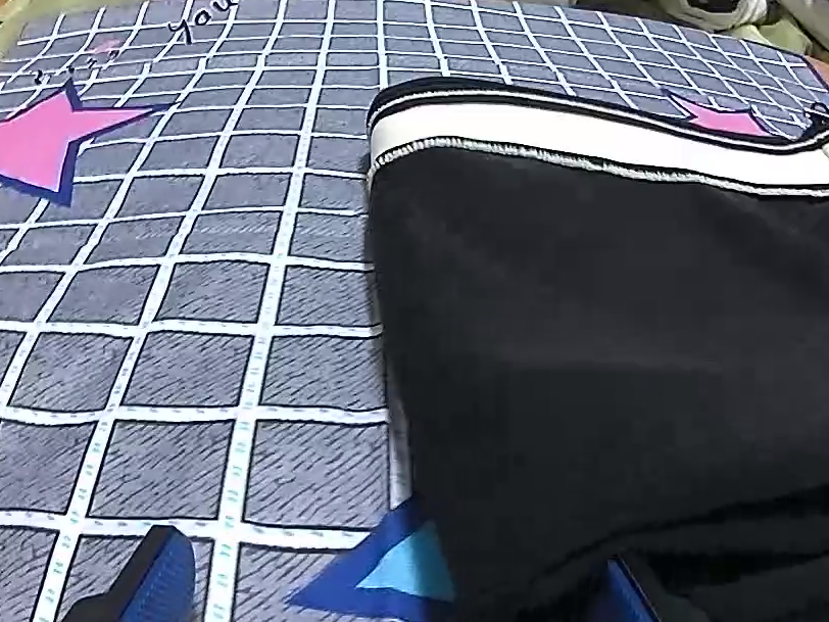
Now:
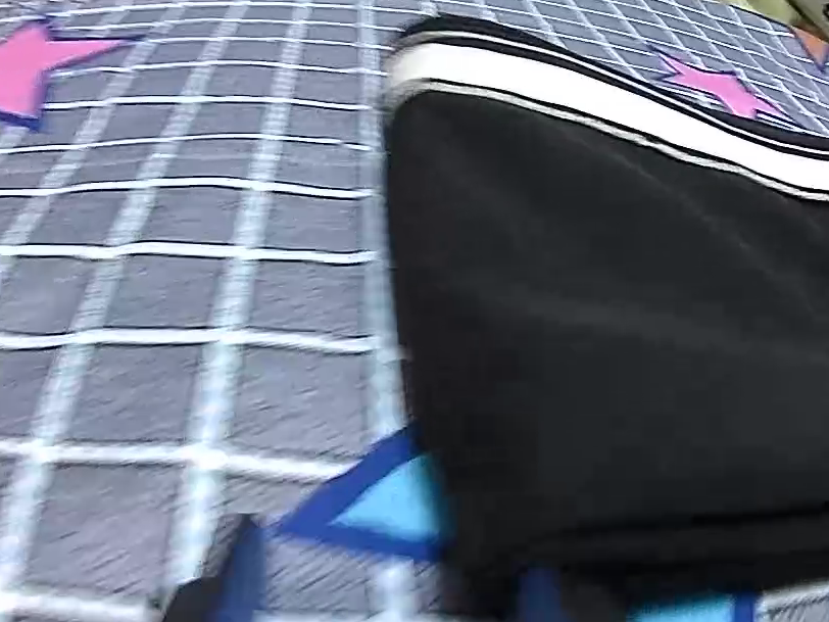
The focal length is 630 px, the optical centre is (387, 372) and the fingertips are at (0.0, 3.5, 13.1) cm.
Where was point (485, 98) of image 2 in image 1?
[493, 153]
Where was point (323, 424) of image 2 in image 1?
[341, 496]
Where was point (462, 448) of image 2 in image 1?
[456, 501]
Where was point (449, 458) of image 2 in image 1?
[445, 515]
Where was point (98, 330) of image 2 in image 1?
[123, 407]
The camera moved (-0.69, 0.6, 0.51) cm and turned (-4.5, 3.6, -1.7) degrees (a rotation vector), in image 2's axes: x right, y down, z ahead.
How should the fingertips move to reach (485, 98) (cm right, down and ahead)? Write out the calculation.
Same point in image 1: (493, 153)
Lens distortion: significant, but it mostly cancels in the depth
Corrected for the turn = (493, 153) rotated by (4.5, -3.6, 1.7) degrees = (463, 101)
Parallax in x = 463 − 485 = -22 px
Pixels from centre = 463 − 387 = 76 px
Depth = (focal length × move right − pixels from centre × move ahead) / parallax = (630 × (-0.69) − 76 × 0.51) / (-22) = (-434.7 − 38.76) / (-22) = -473.46 / (-22) = 21.5 cm
Right of the camera ≈ 3.6 cm
Down from the camera ≈ -10.1 cm
Offset = (right, down, depth) − fingertips = (3.6, -10.1, 21.5) − (0.0, 3.5, 13.1) = (3.6, -13.6, 8.4) cm
Between the fingers? no
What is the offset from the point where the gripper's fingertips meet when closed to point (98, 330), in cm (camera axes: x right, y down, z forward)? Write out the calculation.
Same point in image 1: (123, 407)
Lens distortion: too large to triangulate
Estimated depth ≈ 16.3 cm
Right of the camera ≈ -8.1 cm
Down from the camera ≈ -1.2 cm
Offset = (right, down, depth) − fingertips = (-8.1, -1.2, 16.3) − (0.0, 3.5, 13.1) = (-8.1, -4.7, 3.2) cm
Between the fingers? no
